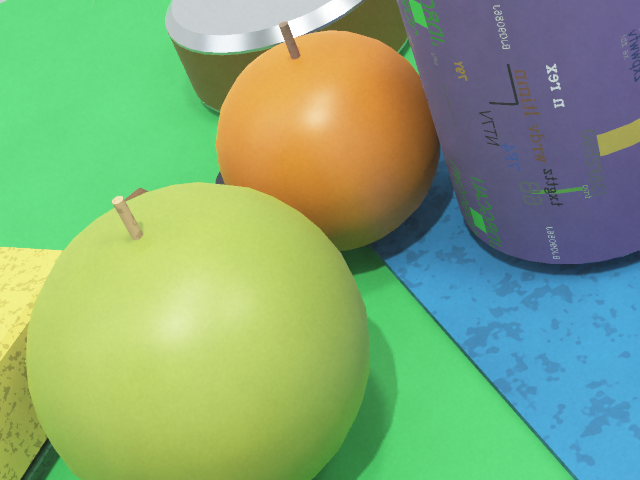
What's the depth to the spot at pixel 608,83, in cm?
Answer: Somewhere near 24.2 centimeters.
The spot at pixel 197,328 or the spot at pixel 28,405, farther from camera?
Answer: My answer is the spot at pixel 28,405.
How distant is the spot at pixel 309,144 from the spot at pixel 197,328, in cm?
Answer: Roughly 7.6 centimeters in a straight line.
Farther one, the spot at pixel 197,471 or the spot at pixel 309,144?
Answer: It's the spot at pixel 309,144.
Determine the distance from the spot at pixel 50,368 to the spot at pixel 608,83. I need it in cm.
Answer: Estimated: 13.3 centimeters.
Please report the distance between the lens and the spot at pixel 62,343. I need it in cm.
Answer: 22.6 centimeters from the camera.
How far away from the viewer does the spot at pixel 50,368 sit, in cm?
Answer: Looks like 22.8 centimeters.
